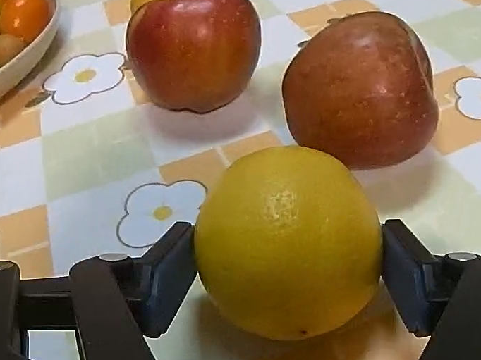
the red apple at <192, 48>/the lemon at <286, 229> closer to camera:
the lemon
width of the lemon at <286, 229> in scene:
0.046 m
